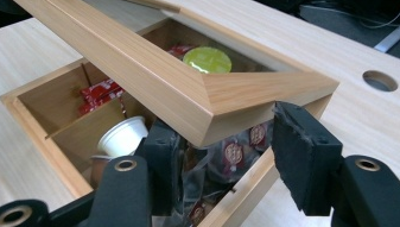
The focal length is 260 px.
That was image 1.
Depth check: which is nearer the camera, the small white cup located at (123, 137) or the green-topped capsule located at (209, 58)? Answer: the small white cup
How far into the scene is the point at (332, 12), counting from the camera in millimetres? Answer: approximately 1856 millimeters
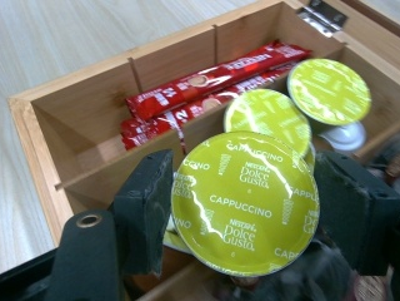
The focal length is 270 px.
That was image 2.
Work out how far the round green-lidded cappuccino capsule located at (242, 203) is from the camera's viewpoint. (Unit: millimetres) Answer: approximately 79 millimeters
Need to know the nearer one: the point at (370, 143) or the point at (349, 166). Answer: the point at (349, 166)
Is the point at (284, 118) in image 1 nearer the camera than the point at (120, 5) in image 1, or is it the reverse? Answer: the point at (284, 118) in image 1
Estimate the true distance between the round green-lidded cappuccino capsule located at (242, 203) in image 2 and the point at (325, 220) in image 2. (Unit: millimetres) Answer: approximately 29 millimeters
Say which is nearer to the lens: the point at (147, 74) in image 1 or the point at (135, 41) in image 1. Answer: the point at (147, 74) in image 1
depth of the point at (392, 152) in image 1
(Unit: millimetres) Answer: approximately 295 millimeters
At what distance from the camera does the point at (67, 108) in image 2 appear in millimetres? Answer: approximately 193 millimeters
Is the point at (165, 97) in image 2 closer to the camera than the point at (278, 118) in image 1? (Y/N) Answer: N
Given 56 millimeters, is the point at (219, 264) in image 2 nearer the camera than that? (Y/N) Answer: N
